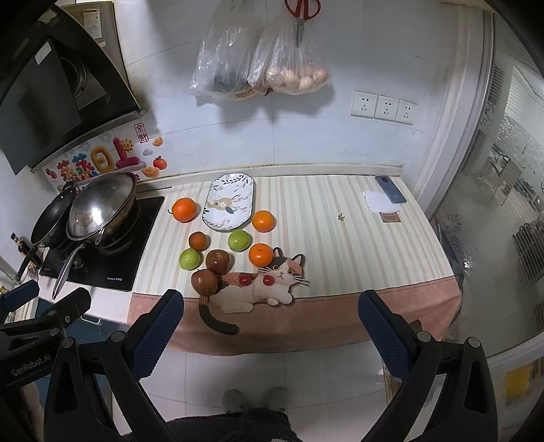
Question: If the phone were pushed toward the right edge of the photo, would it get horizontally farther from the orange @ 263,221?
Answer: yes

Question: After a quarter turn to the right, which edge would the phone be closer to, the bottom or top?
Answer: bottom

Question: Suppose you set the oval plate @ 229,201 and the orange @ 263,221 one over the other. Which one could fully conceal the other beneath it, the oval plate @ 229,201 or the orange @ 263,221?
Answer: the oval plate

Question: Placing ten identical items end to end, which would make the longer row: ten of the orange @ 263,221 or the oval plate @ 229,201?
Answer: the oval plate

